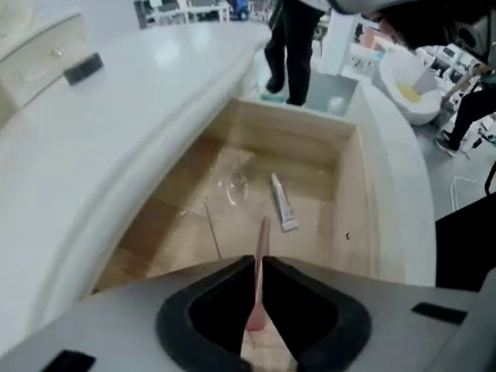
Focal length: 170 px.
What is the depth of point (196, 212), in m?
0.207
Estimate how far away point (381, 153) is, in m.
0.129
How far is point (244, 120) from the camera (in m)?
0.230
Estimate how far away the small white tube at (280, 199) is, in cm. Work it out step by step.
Real span: about 7.7 cm
Edges: (272, 174), (291, 231)
Span in pixels = sqrt((291 - 272)^2 + (231 - 174)^2) = 60 px
Distance from the camera = focal length * real span / span in pixels = 170 * 7.7 / 60 = 21.8 cm
